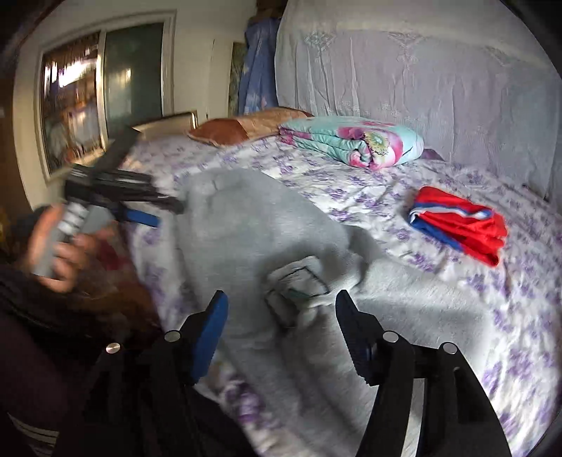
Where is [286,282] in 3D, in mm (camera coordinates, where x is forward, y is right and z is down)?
(183, 3, 36)

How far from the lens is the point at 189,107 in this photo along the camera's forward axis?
55.14 inches

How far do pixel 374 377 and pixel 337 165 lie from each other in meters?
0.594

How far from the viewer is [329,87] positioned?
89.0 cm

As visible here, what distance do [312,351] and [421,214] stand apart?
0.337 m

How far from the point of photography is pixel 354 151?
57.7 cm

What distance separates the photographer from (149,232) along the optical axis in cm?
30.1

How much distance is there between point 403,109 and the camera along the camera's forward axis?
27.53 inches

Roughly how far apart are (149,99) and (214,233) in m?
1.767

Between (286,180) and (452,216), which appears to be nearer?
(452,216)

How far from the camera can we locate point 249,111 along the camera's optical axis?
56.36 inches

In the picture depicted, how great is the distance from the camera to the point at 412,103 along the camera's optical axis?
65.5 cm

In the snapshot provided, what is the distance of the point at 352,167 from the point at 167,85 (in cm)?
161.4

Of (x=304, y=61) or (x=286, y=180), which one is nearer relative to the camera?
(x=286, y=180)

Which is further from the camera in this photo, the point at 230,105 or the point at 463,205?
the point at 230,105

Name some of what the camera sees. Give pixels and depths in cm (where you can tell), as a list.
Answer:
- window (102,94)
- brown pillow (245,127): 75.9 cm
- white cloth-covered wall (421,88): 58.5 cm
- pants (266,225): 28.9 cm

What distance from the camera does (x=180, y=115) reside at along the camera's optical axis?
135.6 centimetres

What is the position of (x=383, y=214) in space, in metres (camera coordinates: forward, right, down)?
(0.380, 0.191, -0.047)
